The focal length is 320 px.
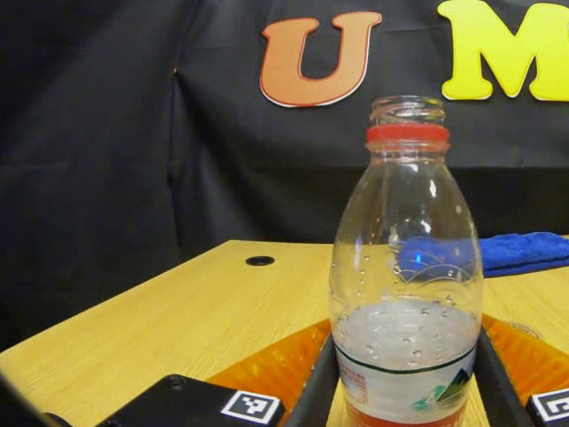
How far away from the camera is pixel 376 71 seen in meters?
0.568

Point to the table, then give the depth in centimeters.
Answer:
(173, 313), 35.0 centimeters

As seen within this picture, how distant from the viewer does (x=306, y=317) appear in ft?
1.087

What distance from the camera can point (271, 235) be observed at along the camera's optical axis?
724 millimetres

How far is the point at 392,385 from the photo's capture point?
0.304ft

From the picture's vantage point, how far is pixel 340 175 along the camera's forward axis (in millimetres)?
619

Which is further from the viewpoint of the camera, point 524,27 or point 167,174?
point 167,174

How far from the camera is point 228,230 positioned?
2.492 feet

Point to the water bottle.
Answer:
[405, 293]

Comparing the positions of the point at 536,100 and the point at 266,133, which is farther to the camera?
the point at 266,133

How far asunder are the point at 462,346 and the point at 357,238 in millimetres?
58

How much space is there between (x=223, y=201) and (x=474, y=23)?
0.727 metres

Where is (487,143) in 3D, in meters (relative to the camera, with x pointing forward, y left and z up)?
(0.486, -0.374, 0.150)

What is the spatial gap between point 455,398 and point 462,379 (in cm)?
1.1

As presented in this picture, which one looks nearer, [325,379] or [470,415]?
[325,379]

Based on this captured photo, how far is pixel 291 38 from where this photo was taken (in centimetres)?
64.2

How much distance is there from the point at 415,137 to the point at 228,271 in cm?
45.8

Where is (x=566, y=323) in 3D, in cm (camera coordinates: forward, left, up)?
(19.7, -25.4, -13.7)

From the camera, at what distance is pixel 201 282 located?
0.456 m
